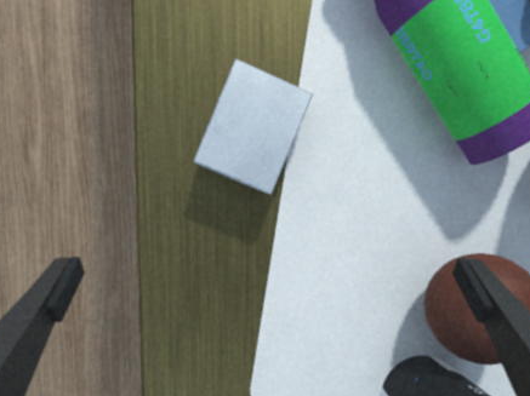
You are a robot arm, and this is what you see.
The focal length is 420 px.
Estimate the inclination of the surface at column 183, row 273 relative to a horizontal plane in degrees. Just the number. 0
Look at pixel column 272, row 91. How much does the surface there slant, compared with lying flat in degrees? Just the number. 0
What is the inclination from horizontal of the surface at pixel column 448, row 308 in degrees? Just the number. 63
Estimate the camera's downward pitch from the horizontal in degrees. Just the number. 86
